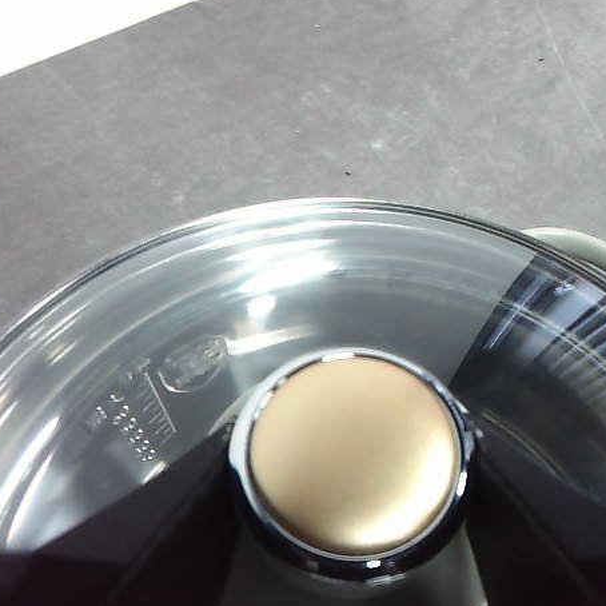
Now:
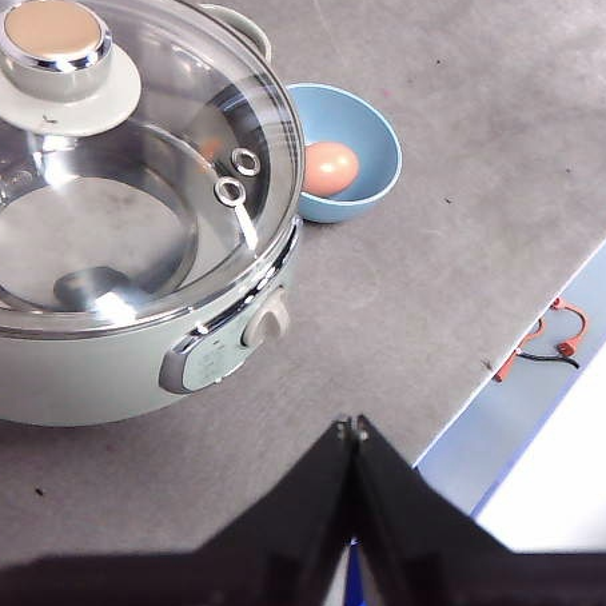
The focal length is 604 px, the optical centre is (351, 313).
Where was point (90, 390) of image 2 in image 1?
out of view
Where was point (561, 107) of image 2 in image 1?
out of view
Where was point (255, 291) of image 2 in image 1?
out of view
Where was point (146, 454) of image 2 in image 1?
out of view
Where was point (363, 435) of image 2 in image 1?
on the gripper
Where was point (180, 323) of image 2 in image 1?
out of view
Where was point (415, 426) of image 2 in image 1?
out of view
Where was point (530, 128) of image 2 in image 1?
out of view
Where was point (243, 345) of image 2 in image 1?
out of view
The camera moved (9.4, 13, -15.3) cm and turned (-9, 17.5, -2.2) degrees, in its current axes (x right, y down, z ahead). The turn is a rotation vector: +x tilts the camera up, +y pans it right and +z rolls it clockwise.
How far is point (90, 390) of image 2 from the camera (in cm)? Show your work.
Same point in image 1: out of view, so can't triangulate
Depth by eye ≈ 29.9 cm
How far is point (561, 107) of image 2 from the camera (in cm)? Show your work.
Same point in image 1: out of view, so can't triangulate
Depth by eye ≈ 65.3 cm
